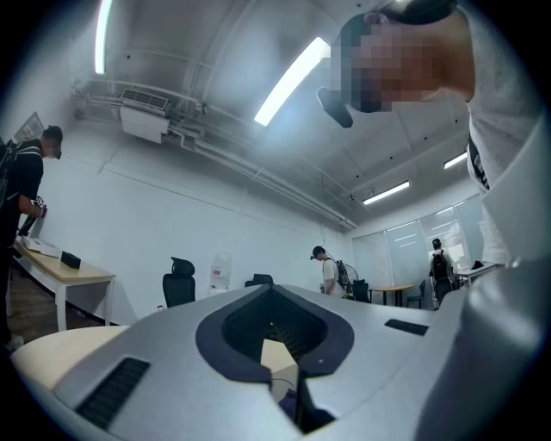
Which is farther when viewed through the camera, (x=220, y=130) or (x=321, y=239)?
(x=321, y=239)

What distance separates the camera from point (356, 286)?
9.999ft

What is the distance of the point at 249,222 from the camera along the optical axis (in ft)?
7.627

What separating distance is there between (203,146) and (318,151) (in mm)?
2298

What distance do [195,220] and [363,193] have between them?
4.449m

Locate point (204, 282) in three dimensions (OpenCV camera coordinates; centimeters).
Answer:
(-97.7, 87.0, 160.3)

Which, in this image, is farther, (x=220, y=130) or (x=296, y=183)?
(x=296, y=183)

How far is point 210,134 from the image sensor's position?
2.002 meters

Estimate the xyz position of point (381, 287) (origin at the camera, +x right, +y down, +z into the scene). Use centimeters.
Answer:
(312.8, 194.4, 288.0)

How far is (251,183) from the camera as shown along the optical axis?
2639 millimetres

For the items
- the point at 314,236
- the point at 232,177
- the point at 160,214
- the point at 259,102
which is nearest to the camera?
the point at 160,214

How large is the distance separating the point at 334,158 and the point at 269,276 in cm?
293.1

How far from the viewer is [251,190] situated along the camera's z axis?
258.3 centimetres

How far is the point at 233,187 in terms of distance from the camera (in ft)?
7.769

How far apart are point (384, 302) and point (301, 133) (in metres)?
4.473

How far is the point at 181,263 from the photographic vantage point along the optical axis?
3.313 ft

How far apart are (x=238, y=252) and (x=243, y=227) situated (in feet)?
1.459

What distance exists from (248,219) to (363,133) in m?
2.932

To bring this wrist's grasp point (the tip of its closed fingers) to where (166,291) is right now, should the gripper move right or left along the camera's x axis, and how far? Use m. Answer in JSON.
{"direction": "left", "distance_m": 0.779}

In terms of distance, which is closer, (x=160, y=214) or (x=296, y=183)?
(x=160, y=214)

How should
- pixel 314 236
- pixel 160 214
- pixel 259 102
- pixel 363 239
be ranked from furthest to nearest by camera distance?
pixel 363 239
pixel 314 236
pixel 259 102
pixel 160 214

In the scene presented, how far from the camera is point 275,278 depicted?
2.256 metres

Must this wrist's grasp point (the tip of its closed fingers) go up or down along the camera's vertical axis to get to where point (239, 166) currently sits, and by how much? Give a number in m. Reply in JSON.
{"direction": "up", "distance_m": 0.931}

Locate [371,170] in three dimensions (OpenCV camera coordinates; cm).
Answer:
(265.5, -134.9, 292.7)

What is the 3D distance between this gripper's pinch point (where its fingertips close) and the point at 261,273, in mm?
2222

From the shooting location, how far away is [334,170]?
3.100 m

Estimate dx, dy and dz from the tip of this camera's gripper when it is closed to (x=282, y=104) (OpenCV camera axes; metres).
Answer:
(0.093, -1.372, 1.077)
